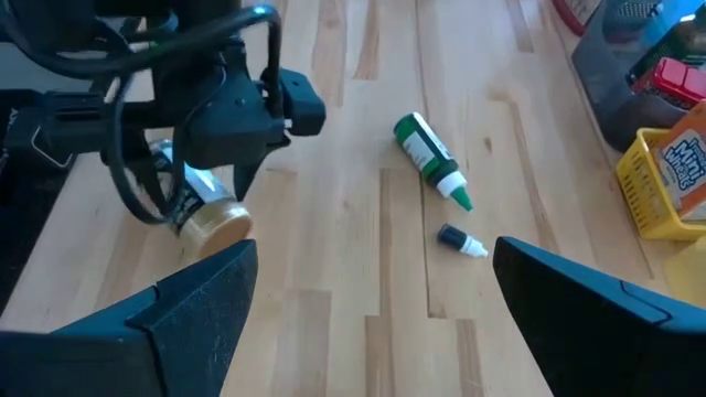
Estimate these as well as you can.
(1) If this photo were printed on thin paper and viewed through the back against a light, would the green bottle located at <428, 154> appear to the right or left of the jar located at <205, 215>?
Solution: Left.
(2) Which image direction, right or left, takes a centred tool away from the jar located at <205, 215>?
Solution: Right.
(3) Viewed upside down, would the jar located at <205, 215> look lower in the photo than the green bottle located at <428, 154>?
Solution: No.
